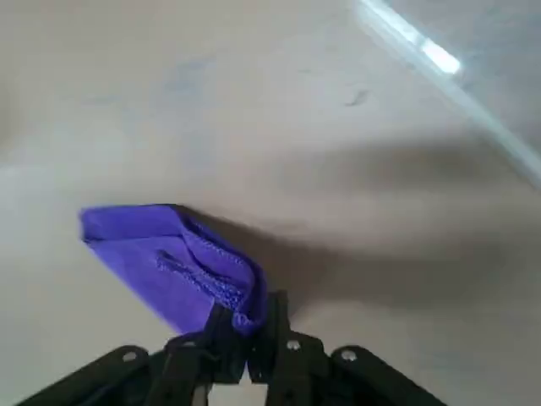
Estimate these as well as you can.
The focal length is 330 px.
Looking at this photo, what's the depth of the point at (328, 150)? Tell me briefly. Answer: About 21.1 cm from the camera.
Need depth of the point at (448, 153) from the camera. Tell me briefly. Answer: 18.7 cm, roughly.
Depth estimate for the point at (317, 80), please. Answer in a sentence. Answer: I'd estimate 20.3 cm.
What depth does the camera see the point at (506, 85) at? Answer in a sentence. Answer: The point at (506, 85) sits about 16.9 cm away.
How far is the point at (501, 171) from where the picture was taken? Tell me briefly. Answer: Depth: 17.9 cm.
